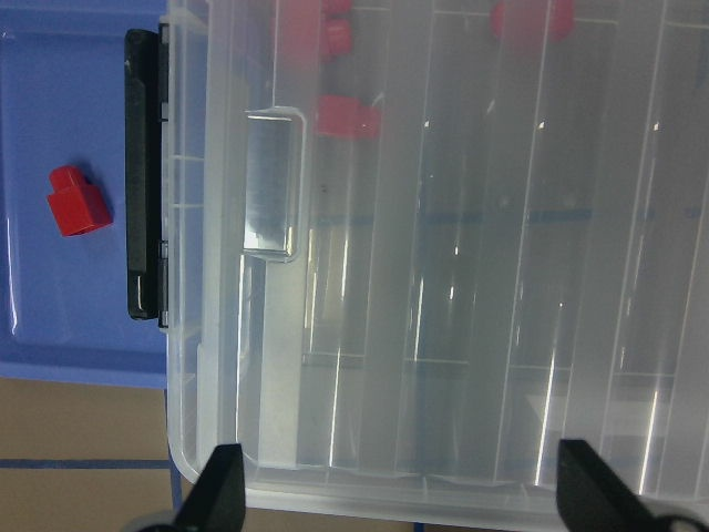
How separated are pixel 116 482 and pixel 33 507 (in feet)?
0.306

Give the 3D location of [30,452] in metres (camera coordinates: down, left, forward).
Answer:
(0.182, 0.322, 0.503)

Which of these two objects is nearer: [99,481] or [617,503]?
[617,503]

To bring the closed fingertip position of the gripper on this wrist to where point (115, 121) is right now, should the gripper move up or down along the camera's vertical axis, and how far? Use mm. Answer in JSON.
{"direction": "up", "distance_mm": 186}

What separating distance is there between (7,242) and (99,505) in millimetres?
272

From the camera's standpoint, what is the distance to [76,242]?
1.536 ft

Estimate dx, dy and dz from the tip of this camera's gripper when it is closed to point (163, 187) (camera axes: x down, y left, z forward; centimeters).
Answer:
(-10.5, 12.6, 14.2)

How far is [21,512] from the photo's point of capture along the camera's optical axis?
515 mm

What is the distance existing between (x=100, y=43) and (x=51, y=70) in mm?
50

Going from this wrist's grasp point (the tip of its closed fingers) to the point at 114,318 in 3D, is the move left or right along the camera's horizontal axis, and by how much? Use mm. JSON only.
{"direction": "left", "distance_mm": 238}

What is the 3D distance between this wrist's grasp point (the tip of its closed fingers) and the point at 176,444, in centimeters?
19.0

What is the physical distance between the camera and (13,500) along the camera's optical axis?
1.682ft

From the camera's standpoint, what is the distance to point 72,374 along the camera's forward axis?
1.533 feet

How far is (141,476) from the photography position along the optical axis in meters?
0.503

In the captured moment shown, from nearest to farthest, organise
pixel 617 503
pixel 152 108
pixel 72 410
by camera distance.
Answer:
pixel 617 503 → pixel 152 108 → pixel 72 410

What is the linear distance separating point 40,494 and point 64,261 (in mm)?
241

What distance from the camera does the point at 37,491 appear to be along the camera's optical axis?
20.09 inches

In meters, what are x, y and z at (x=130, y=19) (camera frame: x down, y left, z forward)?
(-0.202, 0.185, 0.417)

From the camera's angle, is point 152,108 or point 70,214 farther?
point 70,214

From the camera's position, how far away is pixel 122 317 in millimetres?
477

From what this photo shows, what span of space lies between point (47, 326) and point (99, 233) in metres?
0.105

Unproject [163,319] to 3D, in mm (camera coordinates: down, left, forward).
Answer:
(31, 116, 308)

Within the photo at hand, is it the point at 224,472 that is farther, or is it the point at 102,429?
the point at 102,429

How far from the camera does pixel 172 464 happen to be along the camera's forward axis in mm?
500

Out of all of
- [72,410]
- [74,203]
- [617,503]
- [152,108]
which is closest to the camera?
[617,503]

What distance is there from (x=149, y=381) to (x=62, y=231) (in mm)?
151

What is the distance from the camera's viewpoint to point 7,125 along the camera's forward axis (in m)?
0.454
